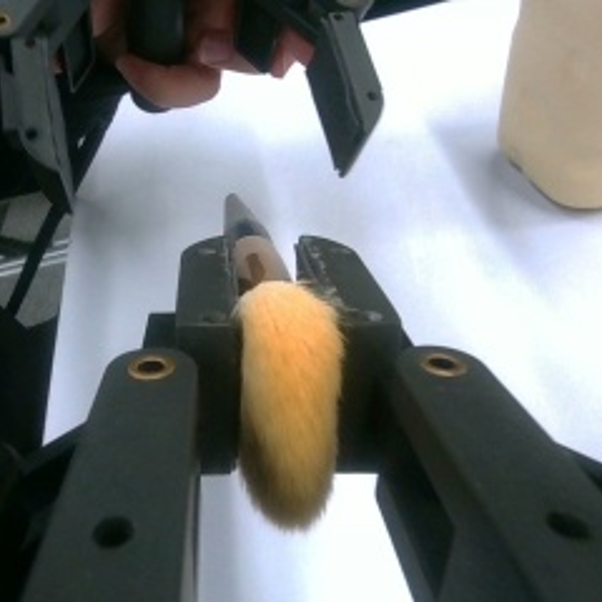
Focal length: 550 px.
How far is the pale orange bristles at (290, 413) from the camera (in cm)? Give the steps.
Real span ≈ 3.5 cm
Edges: (288, 284), (293, 527)
Span in pixels = √((293 - 288)² + (527 - 284)²) = 243 px
Depth = focal length · real span / span in pixels = 550 · 3.5 / 243 = 7.9 cm
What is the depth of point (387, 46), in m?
0.43
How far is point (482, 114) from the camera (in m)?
0.36
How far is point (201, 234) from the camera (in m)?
0.34
